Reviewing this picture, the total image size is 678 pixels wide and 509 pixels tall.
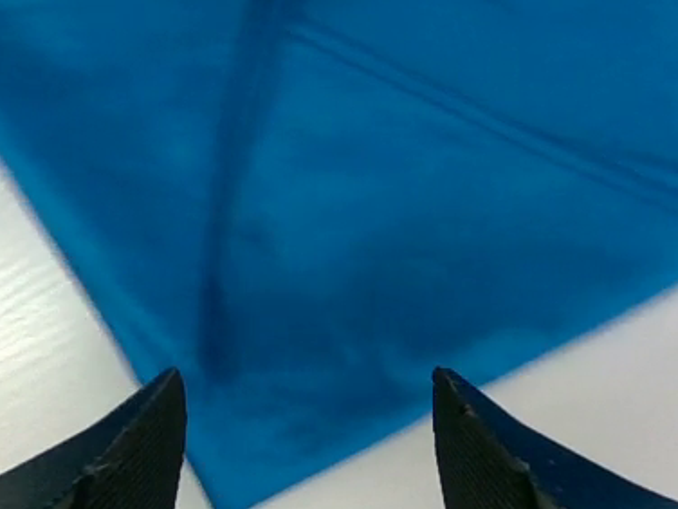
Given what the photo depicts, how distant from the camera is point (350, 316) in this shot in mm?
255

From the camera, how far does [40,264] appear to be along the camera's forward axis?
0.228 meters

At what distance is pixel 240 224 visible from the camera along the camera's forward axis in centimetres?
23.8

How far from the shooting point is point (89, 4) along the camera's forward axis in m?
0.210

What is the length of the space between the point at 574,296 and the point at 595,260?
16 millimetres

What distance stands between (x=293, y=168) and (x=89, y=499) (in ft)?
0.541

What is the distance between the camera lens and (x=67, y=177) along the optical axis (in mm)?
219

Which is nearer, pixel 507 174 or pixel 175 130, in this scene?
pixel 175 130

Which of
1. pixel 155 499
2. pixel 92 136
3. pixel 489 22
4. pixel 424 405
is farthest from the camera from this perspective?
pixel 424 405

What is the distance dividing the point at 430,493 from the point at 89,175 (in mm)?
180

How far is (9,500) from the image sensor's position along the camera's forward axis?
0.265 ft

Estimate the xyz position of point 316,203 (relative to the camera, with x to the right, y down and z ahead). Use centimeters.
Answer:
(-0.8, -1.7, 24.3)

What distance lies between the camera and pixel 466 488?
0.117 meters

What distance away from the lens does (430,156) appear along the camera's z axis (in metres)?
0.249

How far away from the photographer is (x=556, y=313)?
27.5 centimetres

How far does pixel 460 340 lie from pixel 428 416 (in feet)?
0.108

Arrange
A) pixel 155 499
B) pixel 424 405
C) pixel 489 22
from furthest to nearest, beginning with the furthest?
1. pixel 424 405
2. pixel 489 22
3. pixel 155 499

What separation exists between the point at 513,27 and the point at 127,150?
0.136 metres

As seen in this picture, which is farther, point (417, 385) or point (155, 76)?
point (417, 385)

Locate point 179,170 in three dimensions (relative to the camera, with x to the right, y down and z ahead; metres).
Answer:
(-0.052, -0.027, 0.228)

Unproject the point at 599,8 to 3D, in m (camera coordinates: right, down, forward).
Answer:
(0.090, -0.085, 0.252)

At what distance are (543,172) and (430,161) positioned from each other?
0.145 feet

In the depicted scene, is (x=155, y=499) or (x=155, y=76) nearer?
(x=155, y=499)
